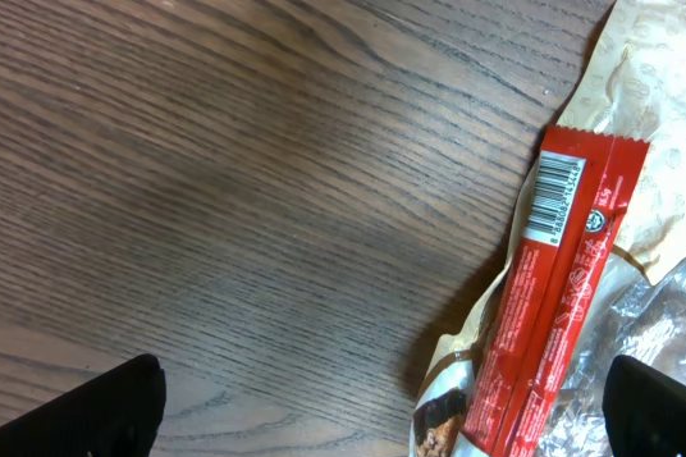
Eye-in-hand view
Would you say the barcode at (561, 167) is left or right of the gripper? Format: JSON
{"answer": "right"}
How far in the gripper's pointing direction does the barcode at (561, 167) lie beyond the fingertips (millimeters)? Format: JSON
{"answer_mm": 74}
